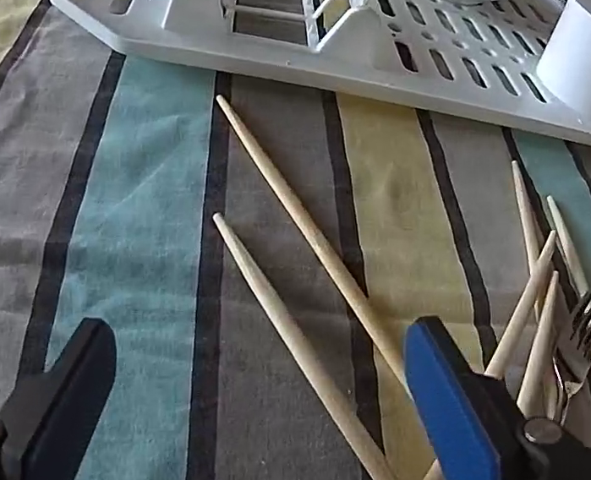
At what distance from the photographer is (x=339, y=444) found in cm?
14.8

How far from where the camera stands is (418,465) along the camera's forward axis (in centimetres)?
14.9

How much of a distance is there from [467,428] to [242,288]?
101 mm

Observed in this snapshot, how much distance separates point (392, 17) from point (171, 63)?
0.516 feet

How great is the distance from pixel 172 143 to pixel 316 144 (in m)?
0.062

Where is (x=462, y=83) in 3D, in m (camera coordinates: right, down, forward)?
(0.094, -0.086, 0.272)

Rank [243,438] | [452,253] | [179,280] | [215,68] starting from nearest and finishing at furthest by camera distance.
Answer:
[243,438] → [179,280] → [452,253] → [215,68]

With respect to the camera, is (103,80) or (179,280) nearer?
(179,280)

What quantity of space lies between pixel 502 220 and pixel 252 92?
12.9cm

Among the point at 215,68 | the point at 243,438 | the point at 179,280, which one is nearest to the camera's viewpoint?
the point at 243,438

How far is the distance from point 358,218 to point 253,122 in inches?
2.46

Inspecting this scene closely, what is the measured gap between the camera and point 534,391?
0.165 meters

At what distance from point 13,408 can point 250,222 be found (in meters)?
0.122

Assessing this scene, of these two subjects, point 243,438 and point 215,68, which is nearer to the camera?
point 243,438

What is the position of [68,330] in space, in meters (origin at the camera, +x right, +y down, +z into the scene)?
(-0.068, 0.029, 0.145)

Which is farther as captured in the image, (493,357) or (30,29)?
(30,29)

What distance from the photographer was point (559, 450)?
0.073 meters

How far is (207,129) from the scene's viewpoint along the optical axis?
0.689 feet

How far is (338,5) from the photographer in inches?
10.20

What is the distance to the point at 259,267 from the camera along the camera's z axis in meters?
0.177

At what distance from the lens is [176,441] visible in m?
0.136

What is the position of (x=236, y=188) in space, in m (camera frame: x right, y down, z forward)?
(-0.022, -0.019, 0.195)

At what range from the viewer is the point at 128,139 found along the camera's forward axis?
19.6 cm
